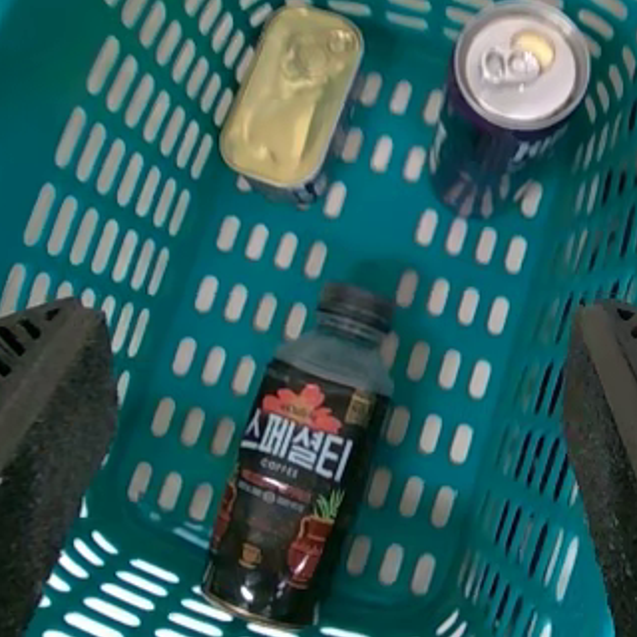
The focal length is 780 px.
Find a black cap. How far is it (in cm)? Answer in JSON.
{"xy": [345, 301], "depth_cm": 39.3}
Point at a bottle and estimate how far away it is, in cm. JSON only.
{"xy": [319, 411], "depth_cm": 36.9}
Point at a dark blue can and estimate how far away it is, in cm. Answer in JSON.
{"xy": [518, 78], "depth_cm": 31.1}
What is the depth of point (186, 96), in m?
0.40
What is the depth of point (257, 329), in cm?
44.8
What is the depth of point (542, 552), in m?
0.29
